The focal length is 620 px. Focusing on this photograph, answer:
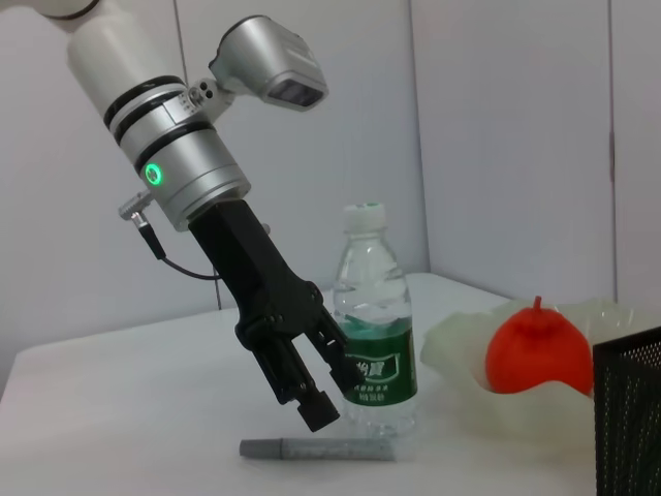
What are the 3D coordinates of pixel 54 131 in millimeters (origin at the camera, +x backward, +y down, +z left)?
(-795, -148, 356)

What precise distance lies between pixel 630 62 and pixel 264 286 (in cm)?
41.6

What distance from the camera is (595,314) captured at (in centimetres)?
58.0

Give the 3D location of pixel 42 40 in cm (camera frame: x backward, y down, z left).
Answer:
(-77.1, -25.5, 36.0)

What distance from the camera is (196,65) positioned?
840 millimetres

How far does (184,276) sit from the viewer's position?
89.0cm

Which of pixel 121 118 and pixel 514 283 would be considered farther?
pixel 514 283

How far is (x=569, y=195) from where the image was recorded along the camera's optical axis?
0.69 m

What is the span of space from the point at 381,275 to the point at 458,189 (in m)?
0.47

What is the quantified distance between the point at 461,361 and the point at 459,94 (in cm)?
43.9

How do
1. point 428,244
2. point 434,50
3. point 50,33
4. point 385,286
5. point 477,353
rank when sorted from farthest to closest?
point 428,244, point 434,50, point 50,33, point 477,353, point 385,286

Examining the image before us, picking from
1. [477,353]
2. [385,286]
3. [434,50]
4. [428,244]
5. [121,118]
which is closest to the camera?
[121,118]

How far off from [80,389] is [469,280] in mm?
539

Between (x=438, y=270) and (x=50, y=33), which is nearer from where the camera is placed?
(x=50, y=33)

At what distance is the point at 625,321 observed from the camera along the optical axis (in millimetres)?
562

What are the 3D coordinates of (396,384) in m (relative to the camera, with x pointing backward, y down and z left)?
(-0.468, 0.102, -0.044)

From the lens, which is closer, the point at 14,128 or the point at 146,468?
the point at 146,468

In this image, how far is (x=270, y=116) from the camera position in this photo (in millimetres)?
888

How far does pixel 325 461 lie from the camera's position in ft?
1.50

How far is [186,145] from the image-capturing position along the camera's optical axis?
39.0 centimetres

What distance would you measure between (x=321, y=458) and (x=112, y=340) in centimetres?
44.5

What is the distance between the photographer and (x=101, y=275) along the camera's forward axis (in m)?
0.85

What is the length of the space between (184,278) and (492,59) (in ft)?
1.66
